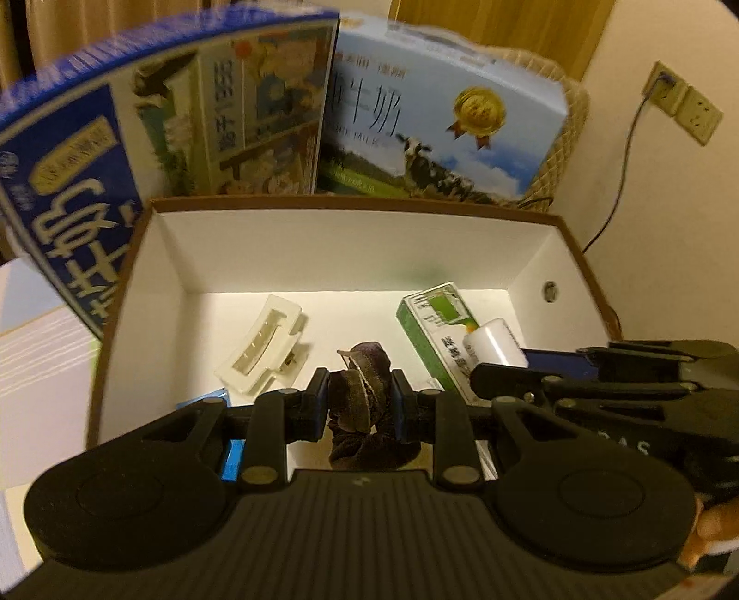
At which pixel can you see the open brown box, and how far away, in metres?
[350,252], 0.281 metres

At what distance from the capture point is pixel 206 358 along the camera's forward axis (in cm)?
27.1

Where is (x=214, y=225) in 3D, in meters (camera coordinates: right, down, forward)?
(-0.110, -0.050, 0.237)

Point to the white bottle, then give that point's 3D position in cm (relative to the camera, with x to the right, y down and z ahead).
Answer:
(494, 344), at (7.0, 2.7, 17.0)

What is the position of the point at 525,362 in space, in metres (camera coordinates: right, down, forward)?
(0.087, 0.037, 0.166)

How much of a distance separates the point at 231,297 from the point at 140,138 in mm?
172

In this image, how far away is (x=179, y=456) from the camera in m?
0.060

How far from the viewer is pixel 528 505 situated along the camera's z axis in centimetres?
4.8

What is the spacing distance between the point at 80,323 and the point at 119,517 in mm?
325

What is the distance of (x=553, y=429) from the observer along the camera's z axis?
75 millimetres

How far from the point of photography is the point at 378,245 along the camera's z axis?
0.279 meters

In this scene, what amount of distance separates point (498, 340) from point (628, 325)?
718 mm

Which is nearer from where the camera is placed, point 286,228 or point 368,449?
point 368,449

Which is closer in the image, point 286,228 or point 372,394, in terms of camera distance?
point 372,394

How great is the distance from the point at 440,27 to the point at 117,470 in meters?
0.523

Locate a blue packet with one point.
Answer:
(231, 453)

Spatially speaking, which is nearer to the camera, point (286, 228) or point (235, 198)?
point (235, 198)

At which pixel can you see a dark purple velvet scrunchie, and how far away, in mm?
(365, 415), 135 mm

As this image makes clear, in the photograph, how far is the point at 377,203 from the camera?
244mm

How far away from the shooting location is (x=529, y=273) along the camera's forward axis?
1.053 ft

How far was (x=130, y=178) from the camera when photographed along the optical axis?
18.4cm
